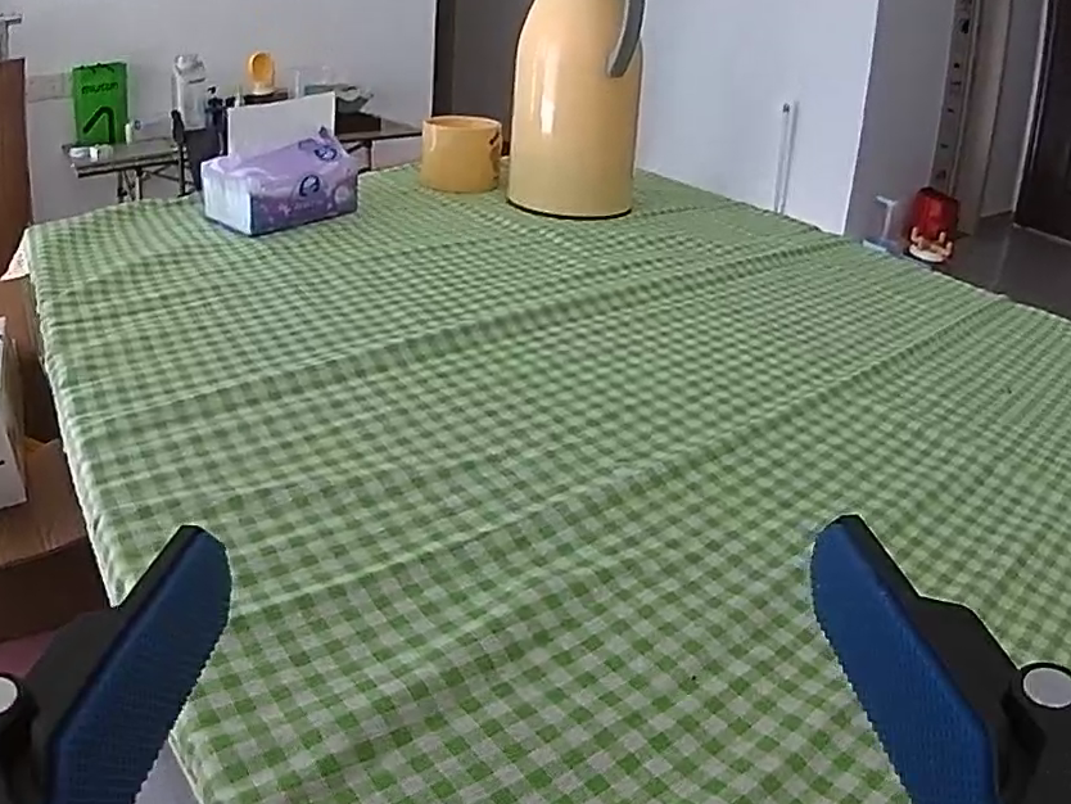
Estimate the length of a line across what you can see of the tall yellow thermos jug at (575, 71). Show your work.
Physical span ≈ 12.6 cm
Edges: (516, 67), (641, 77)
Span in pixels = sqrt((641 - 516)^2 + (77 - 67)^2) = 125 px
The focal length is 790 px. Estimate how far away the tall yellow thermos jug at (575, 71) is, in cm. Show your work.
Distance from the camera = focal length * physical span / span in pixels = 790 * 12.6 / 125 = 79.6 cm
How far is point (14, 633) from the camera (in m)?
0.490
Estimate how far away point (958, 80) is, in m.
3.225
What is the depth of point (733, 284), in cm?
64.6
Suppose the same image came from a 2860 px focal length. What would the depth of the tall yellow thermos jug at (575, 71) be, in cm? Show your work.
Distance from the camera = focal length * physical span / span in pixels = 2860 * 12.6 / 125 = 288.3 cm
